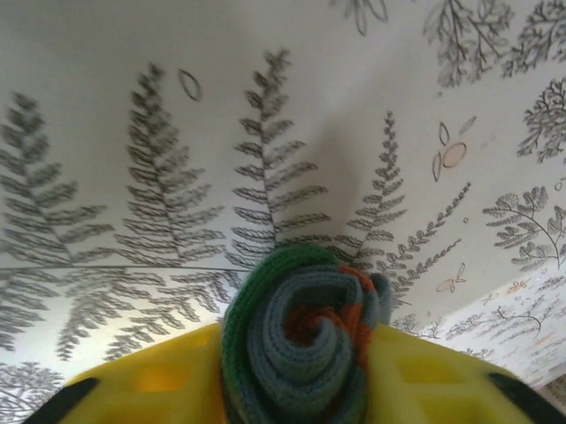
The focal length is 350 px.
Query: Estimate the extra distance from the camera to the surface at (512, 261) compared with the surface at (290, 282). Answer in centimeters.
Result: 7.0 cm
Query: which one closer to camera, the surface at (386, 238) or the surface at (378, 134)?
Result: the surface at (378, 134)
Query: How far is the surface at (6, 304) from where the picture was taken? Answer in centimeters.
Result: 6.9 cm
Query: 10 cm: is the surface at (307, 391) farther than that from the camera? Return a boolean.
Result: false
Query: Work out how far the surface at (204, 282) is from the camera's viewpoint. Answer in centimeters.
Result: 8.6 cm
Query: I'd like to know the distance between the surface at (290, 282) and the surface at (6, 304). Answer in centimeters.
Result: 5.9 cm
